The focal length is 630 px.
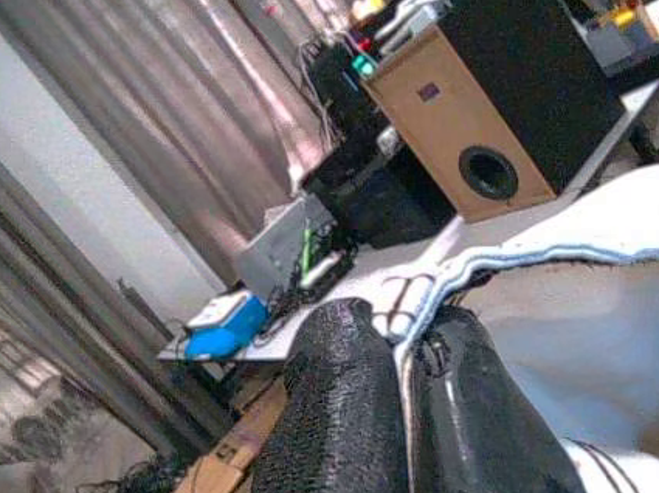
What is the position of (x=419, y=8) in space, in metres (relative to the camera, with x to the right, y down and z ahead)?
(0.144, -0.379, 1.022)

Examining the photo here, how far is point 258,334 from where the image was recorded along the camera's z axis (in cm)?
143.7

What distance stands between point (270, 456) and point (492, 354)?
30 mm

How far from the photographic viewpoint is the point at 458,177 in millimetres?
1100

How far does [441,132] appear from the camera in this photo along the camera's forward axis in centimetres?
106.2

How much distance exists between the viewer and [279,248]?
59.05 inches

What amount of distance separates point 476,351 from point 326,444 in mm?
24

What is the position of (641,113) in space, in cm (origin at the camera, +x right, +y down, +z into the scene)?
(52.7, -22.4, 106.5)

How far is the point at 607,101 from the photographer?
3.488 feet

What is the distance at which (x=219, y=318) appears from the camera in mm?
1420

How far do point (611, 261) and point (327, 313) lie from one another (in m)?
0.047

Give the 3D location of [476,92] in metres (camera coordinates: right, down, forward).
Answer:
(0.224, -0.233, 0.966)

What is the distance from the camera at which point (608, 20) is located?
3.914 ft

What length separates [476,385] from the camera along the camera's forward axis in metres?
0.069

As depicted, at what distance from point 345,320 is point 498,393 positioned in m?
0.024

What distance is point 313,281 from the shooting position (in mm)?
1364

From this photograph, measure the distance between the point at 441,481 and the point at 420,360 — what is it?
0.021 meters
